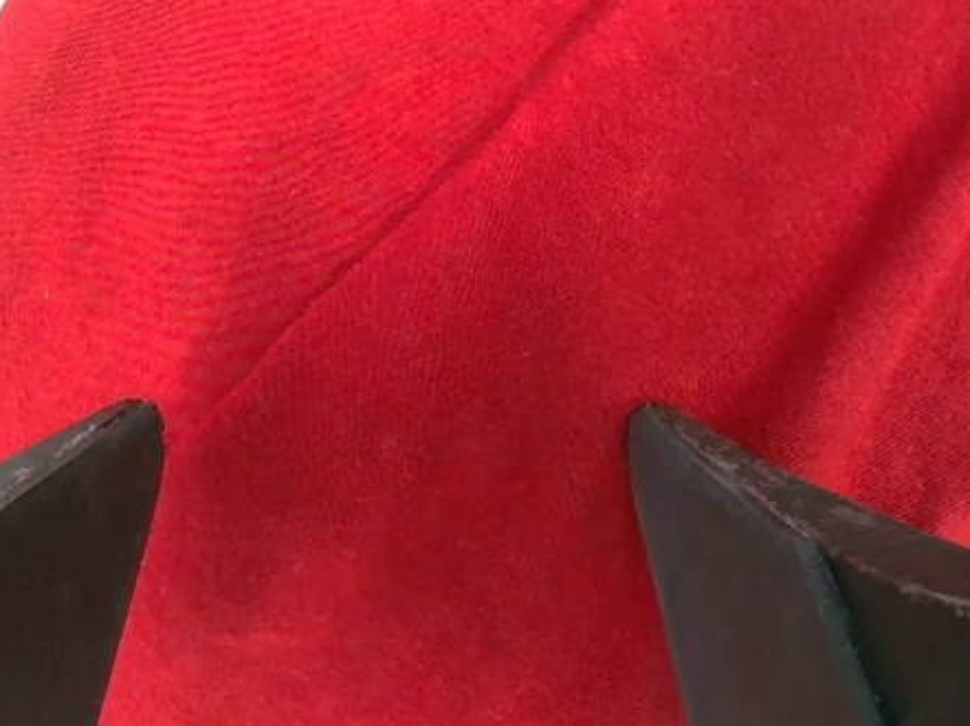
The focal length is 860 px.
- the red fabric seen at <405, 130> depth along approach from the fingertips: 0.032 m
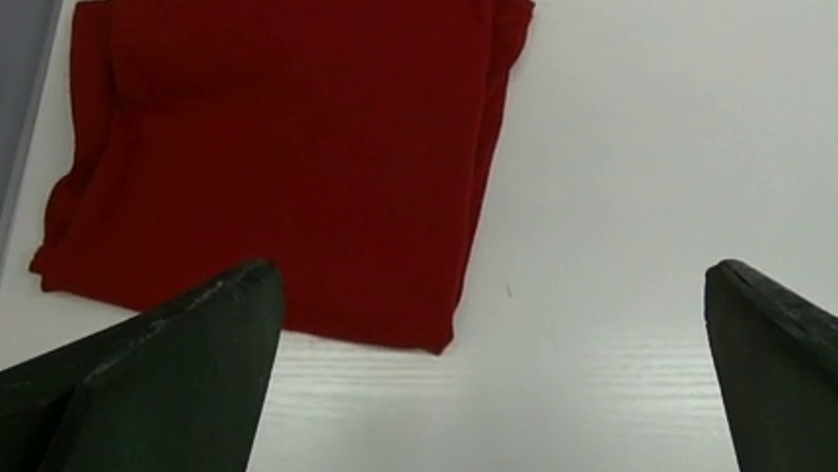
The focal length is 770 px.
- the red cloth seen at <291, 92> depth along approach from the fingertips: 0.230 m
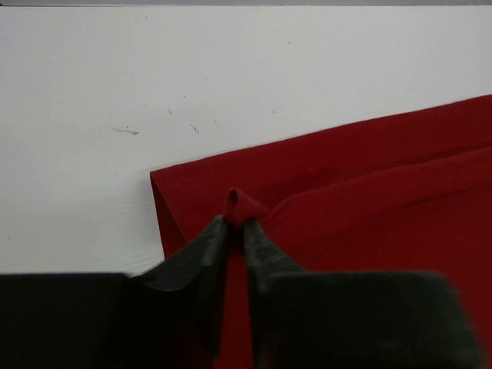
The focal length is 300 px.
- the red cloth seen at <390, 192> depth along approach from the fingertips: 0.076 m
